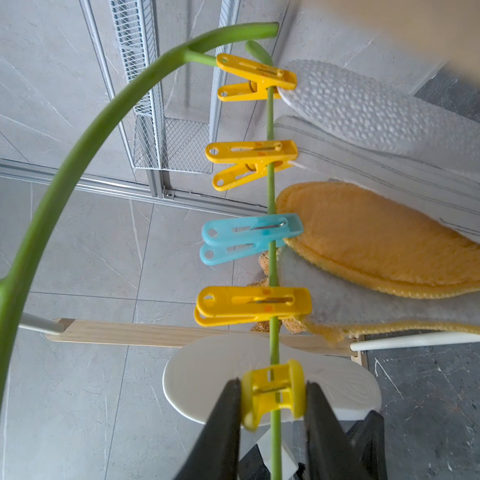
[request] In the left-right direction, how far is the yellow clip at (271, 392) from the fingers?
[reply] Just about 0.2 cm left.
